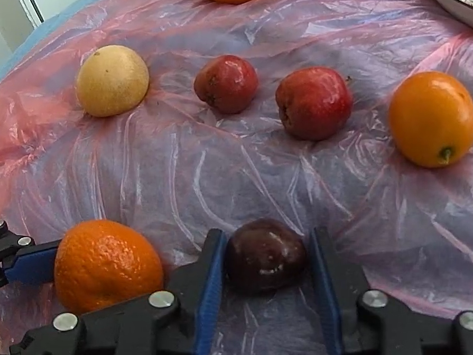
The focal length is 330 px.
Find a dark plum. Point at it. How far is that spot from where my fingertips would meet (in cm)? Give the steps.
Where the fingertips would meet: pixel (269, 243), depth ≈ 12.9 cm
Dark plum: pixel (266, 256), depth ≈ 10.2 cm
Ahead = object depth − fingertip depth = 10.2 − 12.9 = -2.7 cm
Right of the fingertips ≈ -0.1 cm
Down from the fingertips ≈ -0.3 cm
Straight-line distance = √(ahead² + right² + down²) = √((-2.7)² + (-0.1)² + (-0.3)²) = 2.7 cm
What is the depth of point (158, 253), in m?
0.12
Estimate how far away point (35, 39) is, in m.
0.40
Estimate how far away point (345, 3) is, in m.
0.21
